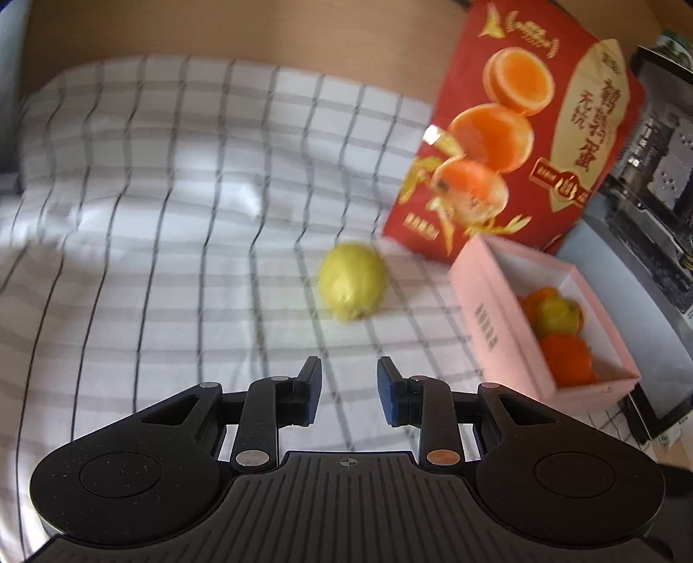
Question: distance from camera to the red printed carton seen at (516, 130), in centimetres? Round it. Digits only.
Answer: 27

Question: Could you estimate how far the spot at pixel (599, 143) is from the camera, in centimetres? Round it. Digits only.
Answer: 27

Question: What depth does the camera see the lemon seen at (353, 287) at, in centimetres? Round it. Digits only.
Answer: 25

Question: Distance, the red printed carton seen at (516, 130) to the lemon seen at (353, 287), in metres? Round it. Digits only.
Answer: 0.23

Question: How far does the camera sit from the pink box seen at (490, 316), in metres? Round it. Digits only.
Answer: 0.29

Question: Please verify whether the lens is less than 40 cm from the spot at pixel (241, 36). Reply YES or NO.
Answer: YES.

